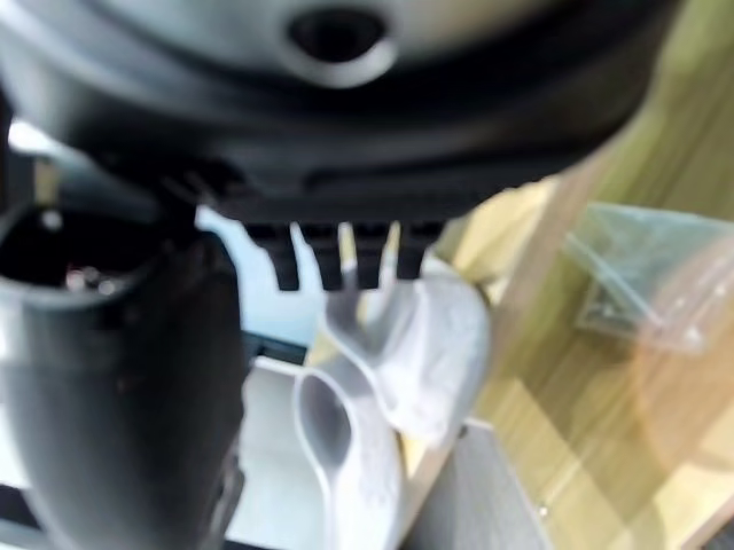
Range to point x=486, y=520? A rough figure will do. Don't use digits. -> fifty-four centimetres
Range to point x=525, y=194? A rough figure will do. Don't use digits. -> fifteen centimetres
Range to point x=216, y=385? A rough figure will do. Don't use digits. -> eight centimetres
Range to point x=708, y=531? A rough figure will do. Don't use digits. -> twenty-two centimetres
